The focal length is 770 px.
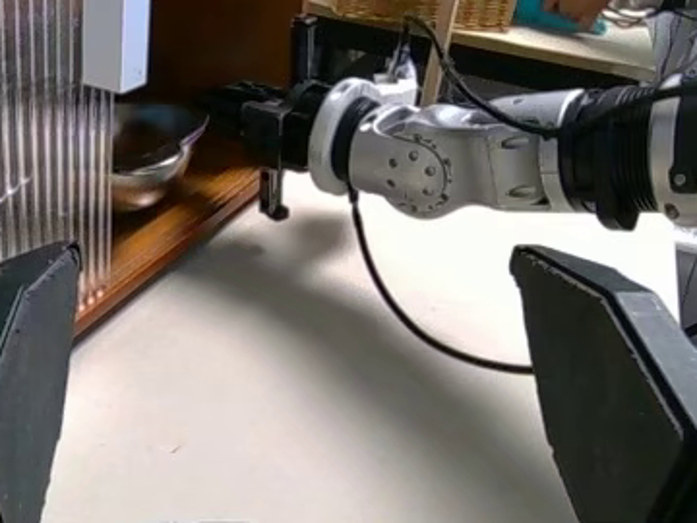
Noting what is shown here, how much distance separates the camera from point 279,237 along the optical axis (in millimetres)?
490

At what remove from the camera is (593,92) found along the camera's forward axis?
37.0 cm

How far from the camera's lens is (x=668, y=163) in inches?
13.34

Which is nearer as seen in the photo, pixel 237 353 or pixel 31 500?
pixel 31 500

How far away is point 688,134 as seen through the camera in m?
0.331

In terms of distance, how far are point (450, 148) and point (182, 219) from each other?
0.165 metres

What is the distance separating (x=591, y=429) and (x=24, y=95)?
0.263 m

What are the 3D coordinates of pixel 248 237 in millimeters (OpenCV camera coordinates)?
(-65, -16, 484)

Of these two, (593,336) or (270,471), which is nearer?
(593,336)

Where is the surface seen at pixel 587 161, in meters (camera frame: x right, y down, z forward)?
(0.108, -0.046, 0.360)

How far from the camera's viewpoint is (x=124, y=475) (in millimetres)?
284

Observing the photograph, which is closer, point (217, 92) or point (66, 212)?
point (66, 212)

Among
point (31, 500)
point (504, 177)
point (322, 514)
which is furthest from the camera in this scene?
point (504, 177)

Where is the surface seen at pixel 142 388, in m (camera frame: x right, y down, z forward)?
(-0.092, 0.057, 0.333)

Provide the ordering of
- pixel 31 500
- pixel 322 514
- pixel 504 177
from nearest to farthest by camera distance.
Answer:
pixel 31 500, pixel 322 514, pixel 504 177

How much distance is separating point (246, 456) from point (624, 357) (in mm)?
247

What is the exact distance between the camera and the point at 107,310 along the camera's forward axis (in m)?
0.382

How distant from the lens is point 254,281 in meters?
0.435

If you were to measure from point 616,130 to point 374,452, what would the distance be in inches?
6.95

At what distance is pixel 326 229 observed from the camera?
0.511m

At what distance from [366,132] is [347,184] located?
37 mm

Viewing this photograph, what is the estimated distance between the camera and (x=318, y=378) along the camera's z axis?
0.363m

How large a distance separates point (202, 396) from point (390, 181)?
0.159 metres
